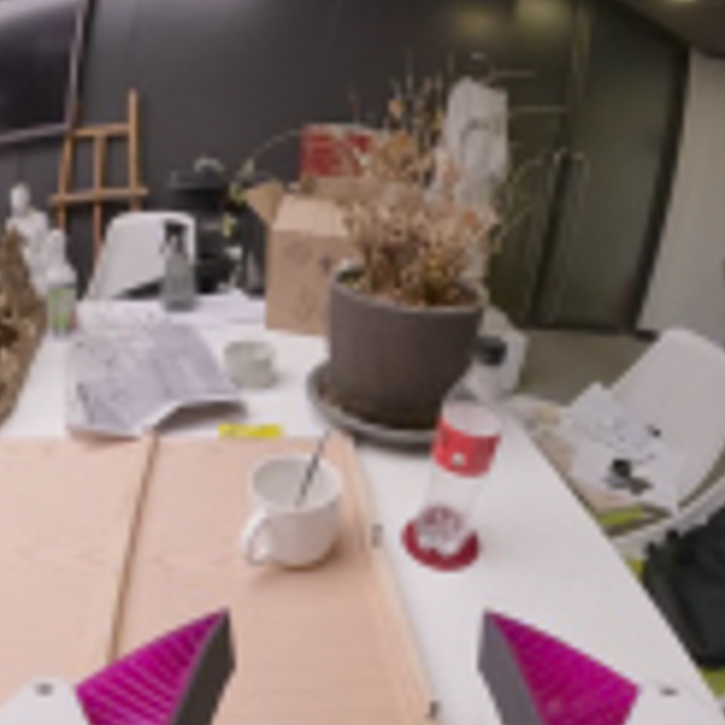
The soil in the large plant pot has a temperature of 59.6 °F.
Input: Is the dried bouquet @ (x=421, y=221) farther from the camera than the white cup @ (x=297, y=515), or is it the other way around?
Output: the dried bouquet
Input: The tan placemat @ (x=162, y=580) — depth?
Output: ~448 millimeters
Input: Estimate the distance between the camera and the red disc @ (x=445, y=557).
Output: ~532 millimeters
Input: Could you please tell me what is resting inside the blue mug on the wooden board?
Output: The mug is white; a thin stirrer or spoon handle.
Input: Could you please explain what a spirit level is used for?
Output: A spirit level is used to check whether a surface is perfectly horizontal or vertical.
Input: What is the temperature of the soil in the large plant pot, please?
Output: 59.6 °F
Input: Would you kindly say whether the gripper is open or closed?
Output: The gripper is open, with its two jaws well apart.
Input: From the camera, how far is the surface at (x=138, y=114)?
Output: ~2150 millimeters
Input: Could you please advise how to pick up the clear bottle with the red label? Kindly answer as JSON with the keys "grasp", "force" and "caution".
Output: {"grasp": "around the middle of the body", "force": "gentle", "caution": "keep it upright and avoid squeezing the thin walls"}
